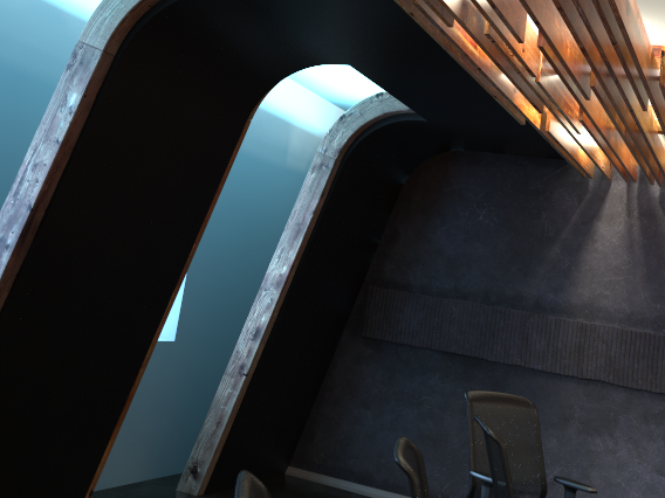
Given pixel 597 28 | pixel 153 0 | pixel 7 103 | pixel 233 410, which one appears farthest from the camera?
pixel 233 410

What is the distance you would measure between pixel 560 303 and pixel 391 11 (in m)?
4.72

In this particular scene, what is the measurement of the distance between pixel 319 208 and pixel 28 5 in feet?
9.63

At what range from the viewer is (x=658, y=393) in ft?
28.7

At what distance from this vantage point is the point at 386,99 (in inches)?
315

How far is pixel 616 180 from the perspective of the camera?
29.4 ft

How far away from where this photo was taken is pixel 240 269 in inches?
374

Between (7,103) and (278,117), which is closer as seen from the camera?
(7,103)

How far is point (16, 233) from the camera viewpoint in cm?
512

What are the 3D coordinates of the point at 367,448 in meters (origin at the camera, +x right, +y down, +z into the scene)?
(0.29, 1.69, 9.58)

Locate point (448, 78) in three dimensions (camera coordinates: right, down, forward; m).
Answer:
(0.72, -1.04, 6.30)

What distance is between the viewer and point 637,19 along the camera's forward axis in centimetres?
455

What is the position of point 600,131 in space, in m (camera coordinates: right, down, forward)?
(1.72, -0.75, 6.67)

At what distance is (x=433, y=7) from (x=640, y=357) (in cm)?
527

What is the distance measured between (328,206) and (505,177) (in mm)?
1903

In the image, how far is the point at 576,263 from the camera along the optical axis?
904cm

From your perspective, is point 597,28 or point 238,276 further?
point 238,276

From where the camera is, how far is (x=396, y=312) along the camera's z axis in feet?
31.3

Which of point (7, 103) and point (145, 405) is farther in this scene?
point (145, 405)

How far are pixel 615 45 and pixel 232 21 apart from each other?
2059 mm

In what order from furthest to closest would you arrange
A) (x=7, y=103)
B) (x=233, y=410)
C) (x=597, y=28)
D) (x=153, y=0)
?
(x=233, y=410) → (x=7, y=103) → (x=153, y=0) → (x=597, y=28)

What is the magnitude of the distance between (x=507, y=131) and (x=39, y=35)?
360 cm

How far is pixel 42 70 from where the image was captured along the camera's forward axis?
6449 millimetres
